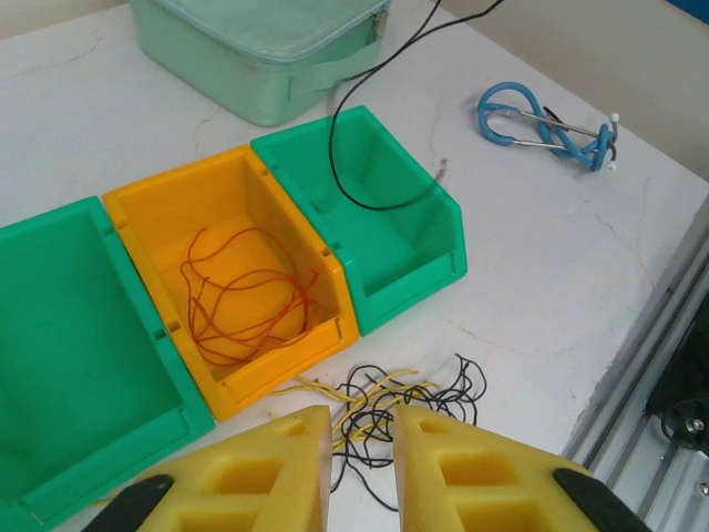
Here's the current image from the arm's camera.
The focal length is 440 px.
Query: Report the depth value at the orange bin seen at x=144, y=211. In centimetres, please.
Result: Around 33.6 centimetres.
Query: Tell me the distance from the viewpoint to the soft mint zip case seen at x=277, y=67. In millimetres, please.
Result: I'd say 424 millimetres.
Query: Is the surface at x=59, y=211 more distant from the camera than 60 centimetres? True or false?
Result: false
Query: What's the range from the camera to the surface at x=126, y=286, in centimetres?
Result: It's roughly 28.1 centimetres from the lens.
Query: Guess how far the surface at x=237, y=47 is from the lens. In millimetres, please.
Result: The depth is 416 millimetres.
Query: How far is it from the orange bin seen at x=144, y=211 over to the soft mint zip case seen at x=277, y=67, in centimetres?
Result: ~19.6 centimetres
